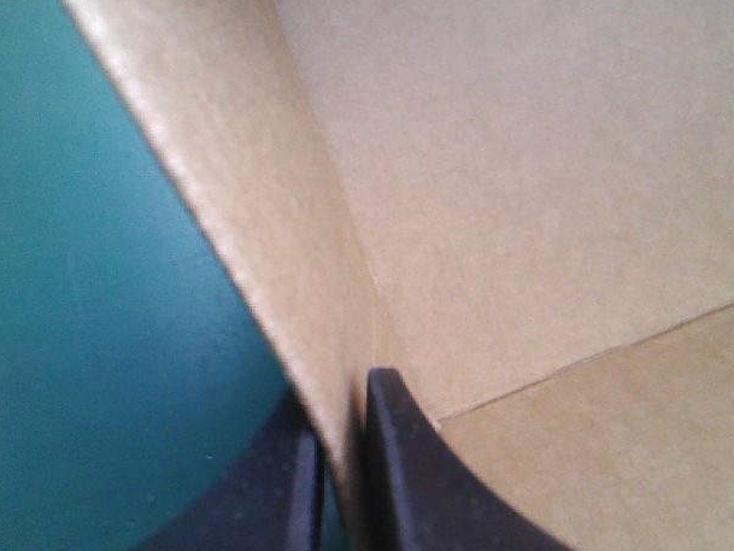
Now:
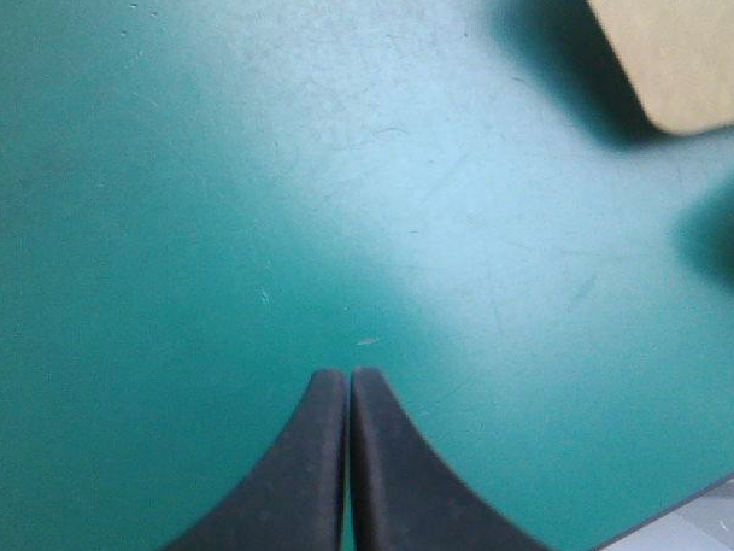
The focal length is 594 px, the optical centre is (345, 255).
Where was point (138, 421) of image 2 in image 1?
out of view
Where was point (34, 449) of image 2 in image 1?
out of view
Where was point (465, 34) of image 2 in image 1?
out of view
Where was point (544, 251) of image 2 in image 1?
out of view
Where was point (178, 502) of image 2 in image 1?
out of view
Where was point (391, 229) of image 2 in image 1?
out of view
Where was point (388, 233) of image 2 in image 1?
out of view
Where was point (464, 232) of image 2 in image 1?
out of view
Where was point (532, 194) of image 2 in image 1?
out of view
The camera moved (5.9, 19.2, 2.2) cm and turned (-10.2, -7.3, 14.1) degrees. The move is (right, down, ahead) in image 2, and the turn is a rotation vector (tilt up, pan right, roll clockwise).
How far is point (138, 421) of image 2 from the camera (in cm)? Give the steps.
Match in image 1: out of view, so can't triangulate
Depth ≈ 26.3 cm
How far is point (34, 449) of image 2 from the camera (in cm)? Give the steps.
Match in image 1: out of view, so can't triangulate
Depth ≈ 26.4 cm
